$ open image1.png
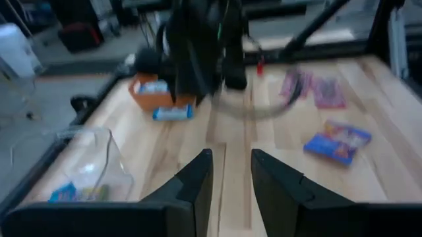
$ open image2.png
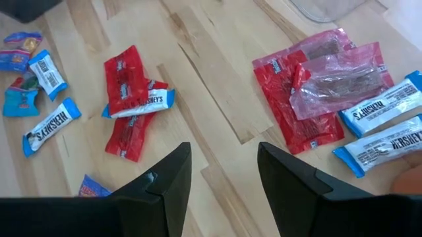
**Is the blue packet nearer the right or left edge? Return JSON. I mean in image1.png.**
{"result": "right"}

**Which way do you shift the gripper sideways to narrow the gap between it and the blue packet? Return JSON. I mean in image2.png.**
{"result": "left"}

